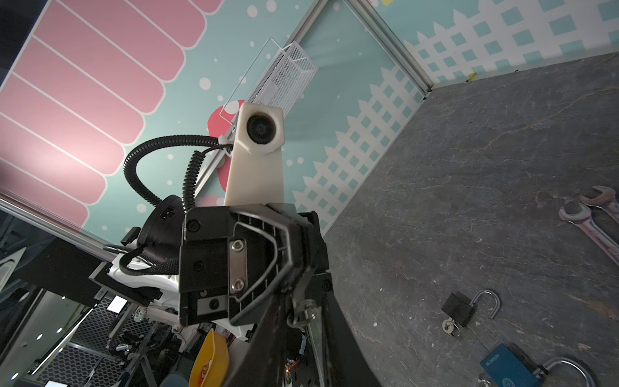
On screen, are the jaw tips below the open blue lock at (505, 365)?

No.

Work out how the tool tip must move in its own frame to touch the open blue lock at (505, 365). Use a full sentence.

The move that takes the tool tip to the open blue lock at (505, 365), in its own frame, is 22.1 centimeters right, 18.2 centimeters down and 6.4 centimeters forward.

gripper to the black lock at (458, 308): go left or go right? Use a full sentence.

From the hand's current position, the black lock at (458, 308) is to the right.

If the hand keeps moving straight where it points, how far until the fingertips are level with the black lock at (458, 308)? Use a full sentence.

Projected onto the approach axis, the distance from the fingertips to the black lock at (458, 308) comes to 13.2 centimeters.

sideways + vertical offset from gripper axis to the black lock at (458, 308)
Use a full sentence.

The sideways and vertical offset from the gripper's axis to the black lock at (458, 308) is 21.7 centimeters right and 19.0 centimeters down.

